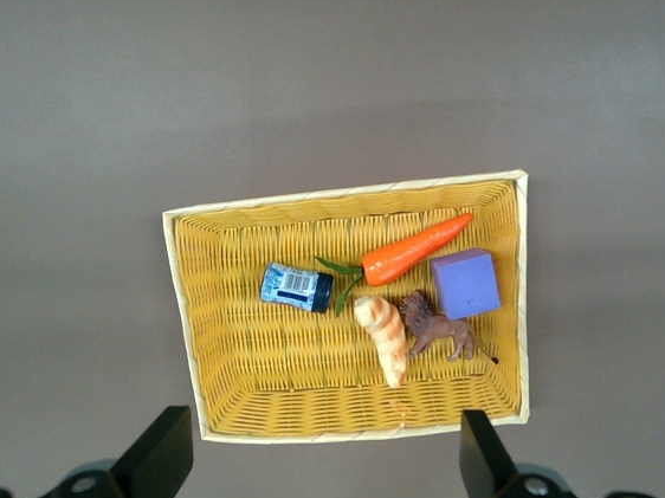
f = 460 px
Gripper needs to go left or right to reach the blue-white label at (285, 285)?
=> left
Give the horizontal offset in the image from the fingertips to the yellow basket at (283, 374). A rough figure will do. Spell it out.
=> eighty-four millimetres left
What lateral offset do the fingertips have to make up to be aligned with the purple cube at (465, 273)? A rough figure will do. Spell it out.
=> one hundred twenty-six millimetres right
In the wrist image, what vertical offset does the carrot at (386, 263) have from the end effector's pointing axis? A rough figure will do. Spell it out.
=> seven millimetres up
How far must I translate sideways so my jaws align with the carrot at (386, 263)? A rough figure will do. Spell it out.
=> forty-two millimetres right
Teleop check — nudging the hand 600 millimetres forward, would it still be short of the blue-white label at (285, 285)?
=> no
